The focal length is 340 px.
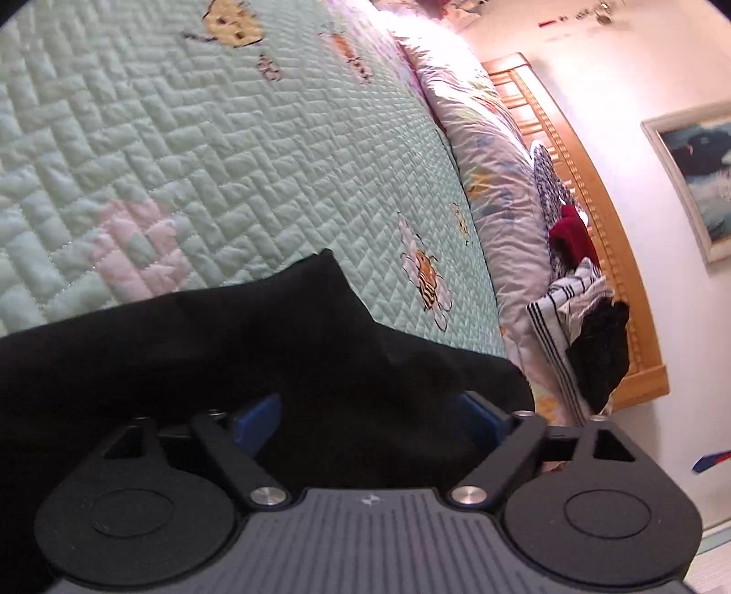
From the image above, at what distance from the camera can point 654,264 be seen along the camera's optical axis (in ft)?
3.219

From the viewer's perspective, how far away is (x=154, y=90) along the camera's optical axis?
0.396 feet

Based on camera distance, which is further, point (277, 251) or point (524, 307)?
point (524, 307)

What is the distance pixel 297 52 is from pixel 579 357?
70.6 centimetres

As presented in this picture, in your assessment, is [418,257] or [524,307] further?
[524,307]

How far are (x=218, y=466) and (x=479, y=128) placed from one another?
0.964 metres

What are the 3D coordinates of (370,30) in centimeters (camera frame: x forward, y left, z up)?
(65.4, 0.1, 73.2)

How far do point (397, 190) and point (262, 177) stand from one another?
0.229m

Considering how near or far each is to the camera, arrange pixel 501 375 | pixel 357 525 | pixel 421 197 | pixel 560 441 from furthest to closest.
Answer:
pixel 421 197, pixel 501 375, pixel 560 441, pixel 357 525

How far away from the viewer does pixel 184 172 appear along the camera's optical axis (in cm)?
13.4

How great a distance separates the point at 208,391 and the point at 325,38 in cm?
47.3

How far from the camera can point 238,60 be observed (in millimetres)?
185

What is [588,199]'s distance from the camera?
1087 mm

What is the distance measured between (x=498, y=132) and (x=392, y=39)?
1.773 ft

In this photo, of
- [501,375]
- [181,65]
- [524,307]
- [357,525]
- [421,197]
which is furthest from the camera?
[524,307]

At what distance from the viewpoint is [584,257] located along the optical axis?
27.27 inches

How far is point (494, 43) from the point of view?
142.7 cm

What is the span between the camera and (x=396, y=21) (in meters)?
1.014

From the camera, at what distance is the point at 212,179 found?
0.149 m

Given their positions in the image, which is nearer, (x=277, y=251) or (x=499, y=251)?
(x=277, y=251)

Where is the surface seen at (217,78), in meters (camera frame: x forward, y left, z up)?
(0.164, 0.099, 0.152)

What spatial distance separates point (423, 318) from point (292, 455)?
236mm

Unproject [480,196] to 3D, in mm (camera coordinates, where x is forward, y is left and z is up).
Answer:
(773, -270, 289)
